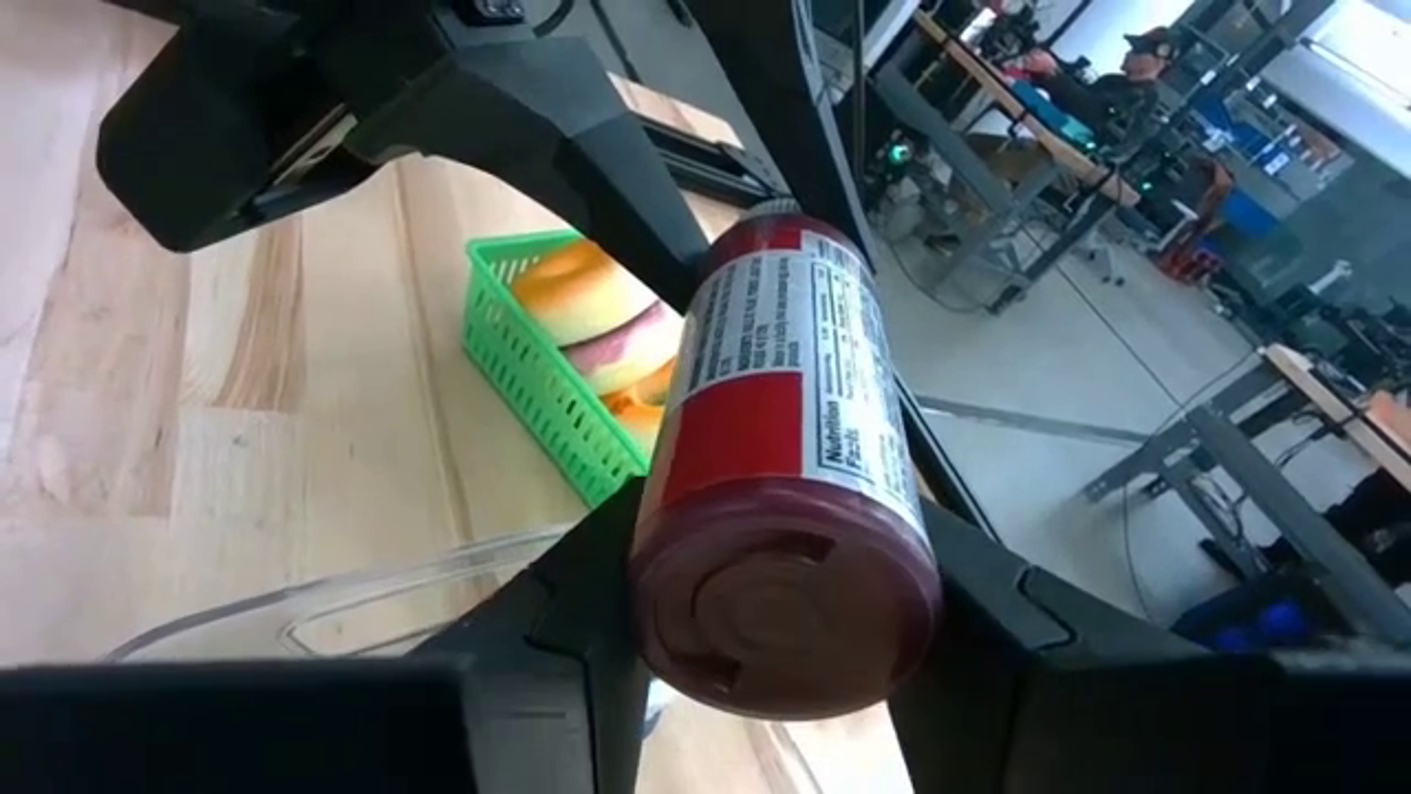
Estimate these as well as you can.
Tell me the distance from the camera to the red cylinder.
7.4 centimeters
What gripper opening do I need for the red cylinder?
3.2 centimeters
